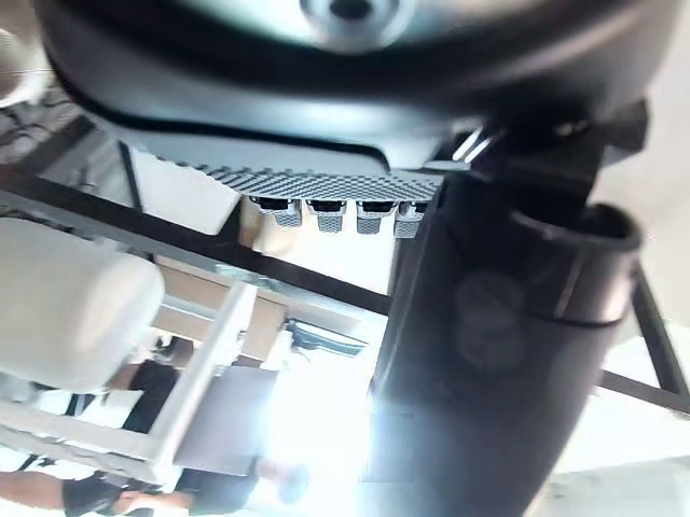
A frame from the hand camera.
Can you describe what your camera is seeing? A tilted view of a bright indoor space with dark bars, a large dark tube-like part and a row of small grey pads up close, and people's arms at the lower left.
Which one's further back, the spot at pixel (199, 250) or the spot at pixel (537, 136)? spot at pixel (199, 250)
How far away from the viewer does the spot at pixel (97, 360) sit? (in inches) Roughly is fine. Just the number. 34
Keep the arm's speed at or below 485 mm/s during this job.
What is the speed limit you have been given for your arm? 485 mm/s
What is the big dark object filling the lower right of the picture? A dark, smooth, tube-like part
Judging by depth only, is the dark bar at pixel (215, 253) nearer to the viewer than the spot at pixel (64, 349)? Return a boolean. true
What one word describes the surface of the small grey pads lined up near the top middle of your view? Textured
